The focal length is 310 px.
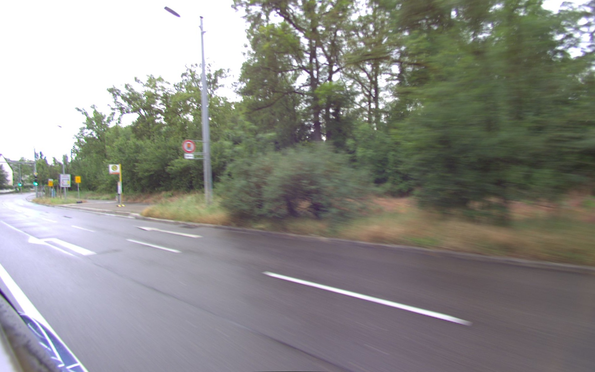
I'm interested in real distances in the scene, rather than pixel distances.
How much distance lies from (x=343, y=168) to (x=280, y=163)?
2.37 meters

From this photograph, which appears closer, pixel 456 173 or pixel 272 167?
pixel 456 173

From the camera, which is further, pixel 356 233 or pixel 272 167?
pixel 272 167

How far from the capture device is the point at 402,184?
572 inches

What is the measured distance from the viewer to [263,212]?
10550 millimetres

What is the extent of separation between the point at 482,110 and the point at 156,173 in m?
28.8

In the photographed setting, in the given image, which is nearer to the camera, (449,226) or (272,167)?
(449,226)

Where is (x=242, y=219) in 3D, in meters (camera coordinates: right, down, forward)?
(-1.89, 1.24, 11.57)

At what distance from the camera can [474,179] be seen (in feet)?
20.4

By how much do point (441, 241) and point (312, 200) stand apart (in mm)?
4498

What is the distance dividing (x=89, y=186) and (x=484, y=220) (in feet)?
183

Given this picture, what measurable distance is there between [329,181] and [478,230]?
4356 millimetres

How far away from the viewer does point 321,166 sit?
9198 millimetres

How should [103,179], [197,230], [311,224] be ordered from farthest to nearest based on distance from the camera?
[103,179] → [197,230] → [311,224]

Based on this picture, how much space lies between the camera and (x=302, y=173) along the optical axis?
905 centimetres

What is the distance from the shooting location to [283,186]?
9816mm

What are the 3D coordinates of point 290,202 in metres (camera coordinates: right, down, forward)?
(-0.09, 0.53, 9.72)

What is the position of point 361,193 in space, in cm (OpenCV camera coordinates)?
(219, 26, 981)

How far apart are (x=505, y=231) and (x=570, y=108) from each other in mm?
2442

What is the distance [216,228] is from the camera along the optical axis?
11.2 m

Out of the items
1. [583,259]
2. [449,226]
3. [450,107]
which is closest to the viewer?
[583,259]

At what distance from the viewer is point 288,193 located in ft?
32.2

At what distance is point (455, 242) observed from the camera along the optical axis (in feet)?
21.2
